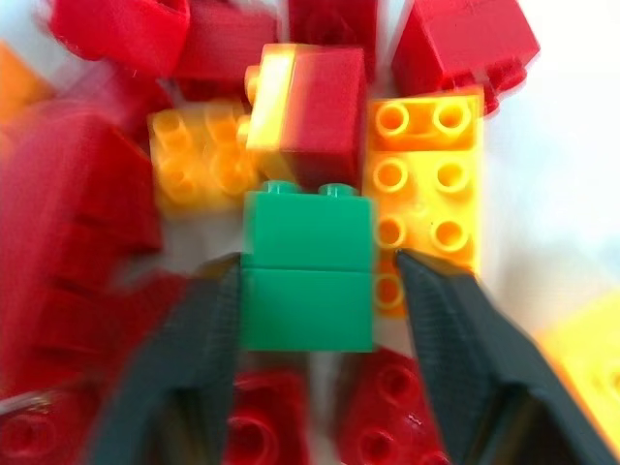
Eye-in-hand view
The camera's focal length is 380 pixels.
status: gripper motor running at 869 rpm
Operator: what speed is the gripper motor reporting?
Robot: the gripper motor is at 869 rpm.
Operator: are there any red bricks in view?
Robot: yes, quite a few
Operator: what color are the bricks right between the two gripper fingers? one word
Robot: green
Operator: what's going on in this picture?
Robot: a dark gripper is reaching into a bunch of colorful toy building bricks on a white surface.
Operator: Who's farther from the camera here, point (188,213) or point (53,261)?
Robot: Point (188,213).
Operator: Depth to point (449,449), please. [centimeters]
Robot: ~7.0 centimetres.
